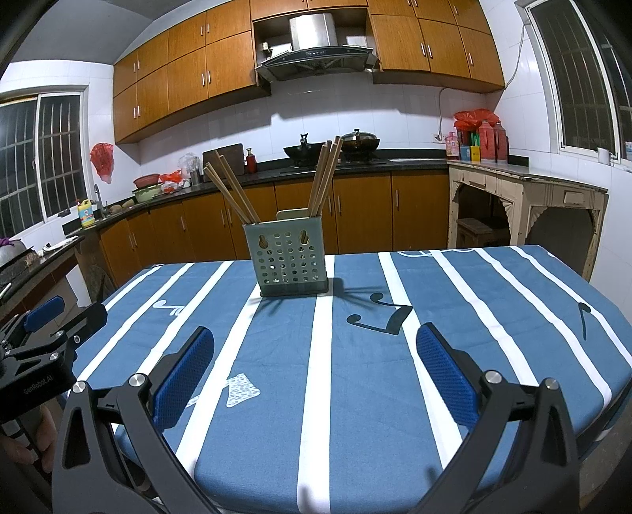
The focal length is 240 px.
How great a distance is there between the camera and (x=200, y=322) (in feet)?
1.260

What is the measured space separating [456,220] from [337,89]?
1427 mm

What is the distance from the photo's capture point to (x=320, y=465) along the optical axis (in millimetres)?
162

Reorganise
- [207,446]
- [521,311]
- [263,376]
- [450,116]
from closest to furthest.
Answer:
[207,446]
[263,376]
[521,311]
[450,116]

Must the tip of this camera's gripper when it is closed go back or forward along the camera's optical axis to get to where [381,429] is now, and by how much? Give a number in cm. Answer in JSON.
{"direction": "forward", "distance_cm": 6.2}

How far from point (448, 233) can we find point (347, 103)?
132.8 centimetres

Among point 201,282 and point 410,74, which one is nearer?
point 201,282

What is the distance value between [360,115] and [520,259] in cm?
180.1

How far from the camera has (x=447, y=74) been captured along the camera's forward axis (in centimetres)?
125.3

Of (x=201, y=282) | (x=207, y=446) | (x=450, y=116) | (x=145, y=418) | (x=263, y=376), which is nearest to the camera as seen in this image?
(x=145, y=418)

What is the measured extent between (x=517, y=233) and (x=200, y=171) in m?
2.438

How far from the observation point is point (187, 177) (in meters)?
2.040

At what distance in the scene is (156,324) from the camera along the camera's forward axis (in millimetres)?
379

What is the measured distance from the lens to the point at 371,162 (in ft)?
5.254

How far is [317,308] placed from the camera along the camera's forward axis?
39.8cm

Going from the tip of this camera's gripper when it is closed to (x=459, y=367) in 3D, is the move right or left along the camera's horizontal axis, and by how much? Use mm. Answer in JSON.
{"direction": "right", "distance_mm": 49}

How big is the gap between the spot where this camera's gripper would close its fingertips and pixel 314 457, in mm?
156

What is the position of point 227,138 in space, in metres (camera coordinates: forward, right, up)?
(1.954, -0.813, 1.084)

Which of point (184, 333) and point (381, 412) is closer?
point (381, 412)

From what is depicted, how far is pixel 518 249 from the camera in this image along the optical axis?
19.72 inches

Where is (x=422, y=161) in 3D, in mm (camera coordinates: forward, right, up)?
(1574, 780, 697)

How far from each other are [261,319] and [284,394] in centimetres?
16.0

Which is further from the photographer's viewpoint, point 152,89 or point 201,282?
point 152,89

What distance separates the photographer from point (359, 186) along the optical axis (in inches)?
58.77

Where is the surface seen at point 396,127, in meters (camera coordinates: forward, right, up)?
(1.791, 0.687, 1.098)

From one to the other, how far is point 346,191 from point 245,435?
147.5cm

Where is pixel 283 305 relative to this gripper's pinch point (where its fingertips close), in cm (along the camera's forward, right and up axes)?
(29.1, -5.8, -4.8)
